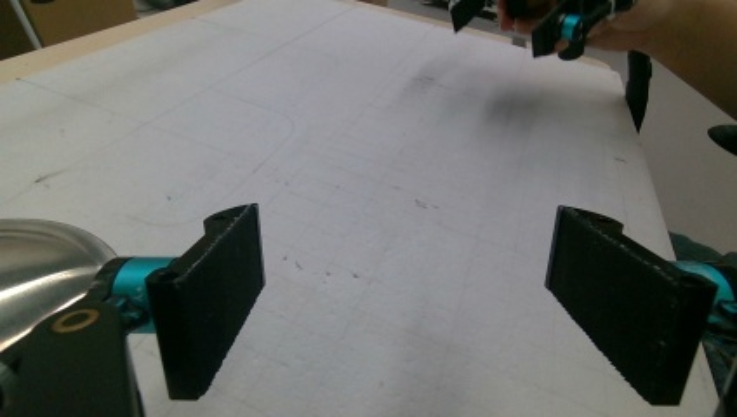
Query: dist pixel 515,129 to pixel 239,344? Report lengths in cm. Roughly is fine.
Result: Somewhere around 29cm.
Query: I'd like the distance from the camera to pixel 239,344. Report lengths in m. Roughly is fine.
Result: Roughly 0.17m from the viewpoint.
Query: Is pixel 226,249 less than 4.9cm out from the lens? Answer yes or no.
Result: No
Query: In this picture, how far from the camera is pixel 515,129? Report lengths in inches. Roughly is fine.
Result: Approximately 13in.
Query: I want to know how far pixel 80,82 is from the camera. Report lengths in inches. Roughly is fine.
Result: 12in, roughly.
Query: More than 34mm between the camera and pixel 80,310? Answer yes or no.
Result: Yes
